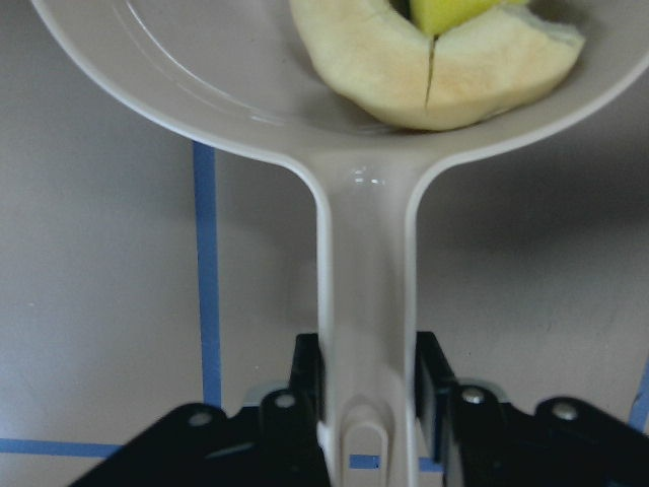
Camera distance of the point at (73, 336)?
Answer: Approximately 9.6 in.
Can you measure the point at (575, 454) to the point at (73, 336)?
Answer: Approximately 9.3 in.
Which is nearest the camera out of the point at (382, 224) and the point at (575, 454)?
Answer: The point at (575, 454).
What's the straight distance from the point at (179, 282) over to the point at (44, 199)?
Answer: Approximately 2.9 in.
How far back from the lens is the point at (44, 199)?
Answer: Approximately 8.8 in.
